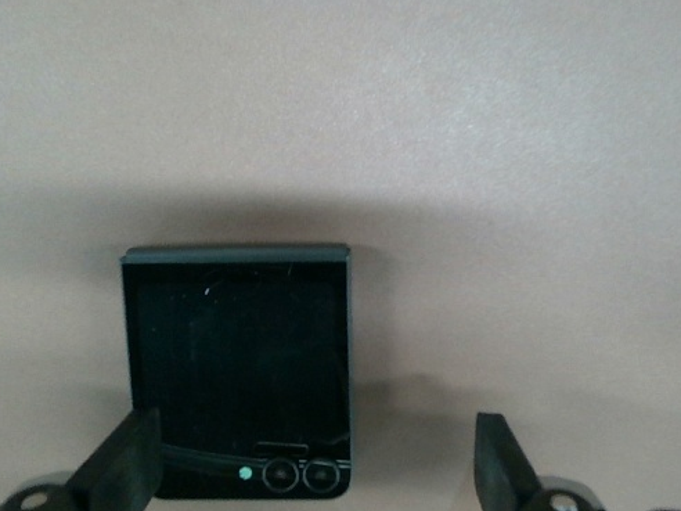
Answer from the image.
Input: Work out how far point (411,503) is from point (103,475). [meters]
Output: roughly 0.114 metres
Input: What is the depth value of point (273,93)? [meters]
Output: roughly 0.175 metres
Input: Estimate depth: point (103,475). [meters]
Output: roughly 0.120 metres
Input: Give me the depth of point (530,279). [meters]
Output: roughly 0.180 metres
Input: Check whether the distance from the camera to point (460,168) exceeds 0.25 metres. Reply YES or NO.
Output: NO
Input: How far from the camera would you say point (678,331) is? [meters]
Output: roughly 0.181 metres
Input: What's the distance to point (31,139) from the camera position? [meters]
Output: roughly 0.181 metres
